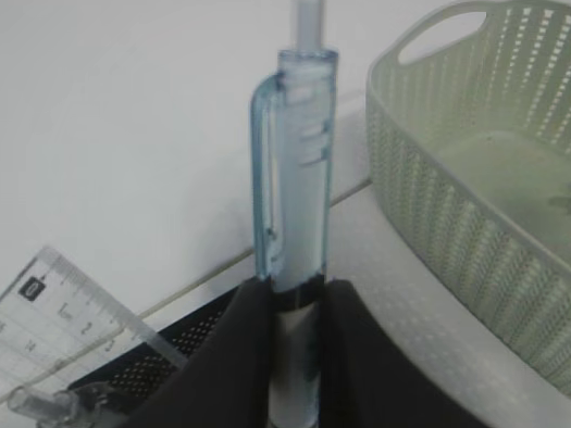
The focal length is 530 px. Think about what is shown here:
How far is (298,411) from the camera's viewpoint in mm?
119

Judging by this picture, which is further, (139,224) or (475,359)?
(139,224)

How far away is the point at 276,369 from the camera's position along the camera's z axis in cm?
11.5

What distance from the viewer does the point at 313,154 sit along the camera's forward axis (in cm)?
9.7

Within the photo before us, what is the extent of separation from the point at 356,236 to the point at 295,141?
0.748 ft

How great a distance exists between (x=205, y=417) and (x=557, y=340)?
0.20 meters

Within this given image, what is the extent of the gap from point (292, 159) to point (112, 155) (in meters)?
0.29

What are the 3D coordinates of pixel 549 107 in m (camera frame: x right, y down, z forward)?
(0.167, -0.068, 0.337)

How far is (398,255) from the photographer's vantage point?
30.8 cm

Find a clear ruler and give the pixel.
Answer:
(56, 303)

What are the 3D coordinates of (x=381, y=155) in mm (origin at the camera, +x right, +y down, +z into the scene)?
(51, -31, 280)

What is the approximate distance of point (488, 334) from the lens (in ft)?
0.91

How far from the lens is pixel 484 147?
35.7 centimetres

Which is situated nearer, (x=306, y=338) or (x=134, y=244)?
(x=306, y=338)

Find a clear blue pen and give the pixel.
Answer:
(297, 142)

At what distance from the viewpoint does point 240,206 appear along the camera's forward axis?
334 millimetres

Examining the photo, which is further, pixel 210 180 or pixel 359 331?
pixel 210 180

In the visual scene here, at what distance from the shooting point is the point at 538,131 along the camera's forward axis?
0.35 m
